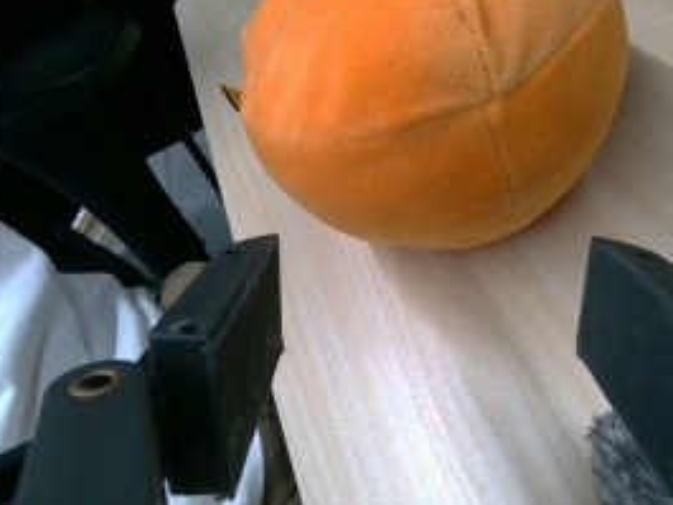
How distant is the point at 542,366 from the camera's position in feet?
0.54

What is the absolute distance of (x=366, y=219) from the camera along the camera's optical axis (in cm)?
15.6

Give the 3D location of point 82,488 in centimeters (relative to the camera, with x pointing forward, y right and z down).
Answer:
(5.5, -2.4, 2.2)

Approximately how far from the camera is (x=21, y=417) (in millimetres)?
285

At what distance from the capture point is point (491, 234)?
16.2 centimetres

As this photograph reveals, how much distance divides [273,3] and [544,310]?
0.426 ft

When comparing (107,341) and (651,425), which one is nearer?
(651,425)

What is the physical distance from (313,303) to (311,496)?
0.240 ft

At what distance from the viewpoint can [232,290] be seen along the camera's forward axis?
0.274ft

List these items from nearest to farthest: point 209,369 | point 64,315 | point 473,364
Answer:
point 209,369, point 473,364, point 64,315

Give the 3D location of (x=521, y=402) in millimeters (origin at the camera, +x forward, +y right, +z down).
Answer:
(161, 55, 44)

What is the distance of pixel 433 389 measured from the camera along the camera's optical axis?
0.584ft

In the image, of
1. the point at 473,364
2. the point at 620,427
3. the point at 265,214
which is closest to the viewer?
the point at 620,427

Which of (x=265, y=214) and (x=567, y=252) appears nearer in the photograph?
(x=567, y=252)

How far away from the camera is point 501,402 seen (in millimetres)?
164

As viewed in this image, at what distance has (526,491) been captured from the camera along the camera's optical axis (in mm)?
148

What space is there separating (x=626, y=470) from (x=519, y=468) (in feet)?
0.12

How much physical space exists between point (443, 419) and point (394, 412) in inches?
0.68

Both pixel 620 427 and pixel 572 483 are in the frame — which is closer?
pixel 620 427

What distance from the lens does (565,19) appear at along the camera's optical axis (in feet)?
0.41

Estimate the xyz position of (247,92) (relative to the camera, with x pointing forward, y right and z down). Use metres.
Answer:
(0.172, -0.027, -0.050)

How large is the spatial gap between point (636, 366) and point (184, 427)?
65mm
